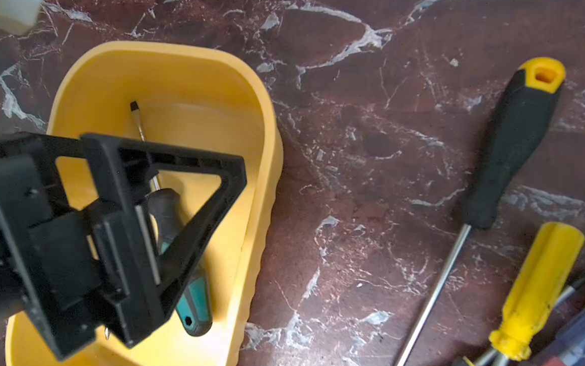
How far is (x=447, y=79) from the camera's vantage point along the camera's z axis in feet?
0.754

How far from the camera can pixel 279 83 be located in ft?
0.831

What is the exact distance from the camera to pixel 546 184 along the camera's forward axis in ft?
0.698

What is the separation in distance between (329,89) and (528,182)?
126 millimetres

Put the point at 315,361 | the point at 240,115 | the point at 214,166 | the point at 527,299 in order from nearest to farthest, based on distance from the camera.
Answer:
the point at 214,166 < the point at 527,299 < the point at 315,361 < the point at 240,115

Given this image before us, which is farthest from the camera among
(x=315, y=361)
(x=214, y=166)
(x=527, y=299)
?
(x=315, y=361)

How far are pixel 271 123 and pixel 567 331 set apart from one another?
0.580 feet

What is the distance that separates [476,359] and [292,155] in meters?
0.157

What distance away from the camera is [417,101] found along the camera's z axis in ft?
0.760

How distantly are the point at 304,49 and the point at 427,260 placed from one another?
15.5cm

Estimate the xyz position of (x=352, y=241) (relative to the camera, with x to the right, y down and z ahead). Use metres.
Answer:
(0.038, 0.036, 0.229)

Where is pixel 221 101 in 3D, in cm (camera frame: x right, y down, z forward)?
(-5.4, -5.5, 24.8)

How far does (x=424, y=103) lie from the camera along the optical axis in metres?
0.231

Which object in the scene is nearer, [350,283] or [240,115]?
[350,283]

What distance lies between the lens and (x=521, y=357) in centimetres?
18.4

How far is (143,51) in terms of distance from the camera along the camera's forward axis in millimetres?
204

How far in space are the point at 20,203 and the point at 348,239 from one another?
7.24 inches

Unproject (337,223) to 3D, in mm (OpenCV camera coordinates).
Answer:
(28, 26, 233)

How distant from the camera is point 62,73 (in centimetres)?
30.5

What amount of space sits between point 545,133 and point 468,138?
37mm

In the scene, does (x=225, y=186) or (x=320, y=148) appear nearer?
(x=225, y=186)

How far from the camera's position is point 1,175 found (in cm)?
8.6

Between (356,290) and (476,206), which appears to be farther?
(356,290)
